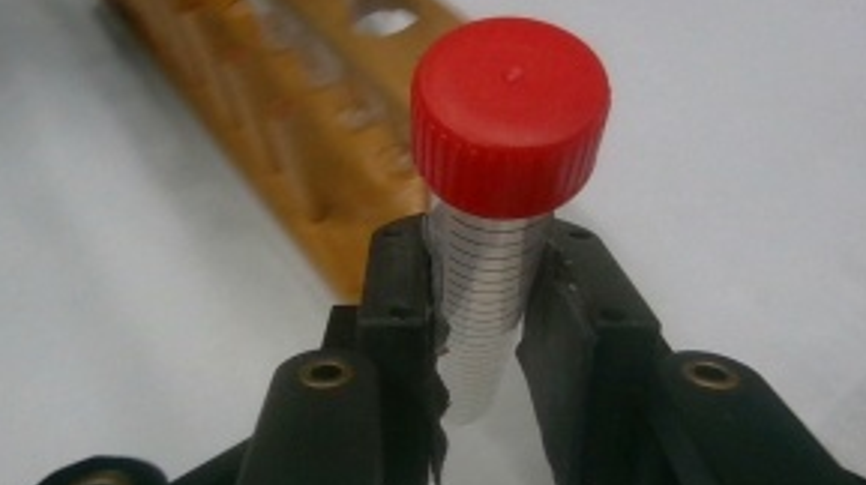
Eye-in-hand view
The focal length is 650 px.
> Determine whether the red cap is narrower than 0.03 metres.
Yes
